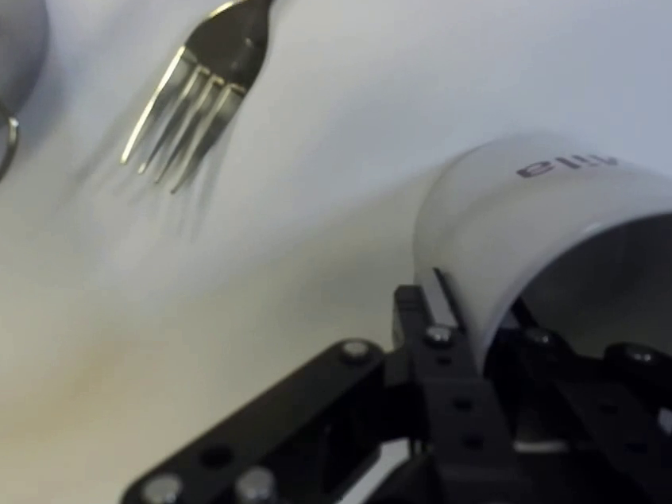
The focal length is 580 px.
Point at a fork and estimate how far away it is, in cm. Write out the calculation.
Position in the image: (210, 75)
Edges: (184, 44), (251, 85)
Size in pixels = √((251 - 184)² + (85 - 44)²) = 79 px
Actual size ≈ 2.6 cm
Distance from the camera = focal length · actual size / size in pixels = 580 · 2.6 / 79 = 19.1 cm
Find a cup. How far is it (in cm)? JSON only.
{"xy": [638, 260], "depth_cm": 20.7}
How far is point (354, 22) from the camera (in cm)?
20.1
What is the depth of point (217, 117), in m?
0.207
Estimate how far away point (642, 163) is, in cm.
21.6
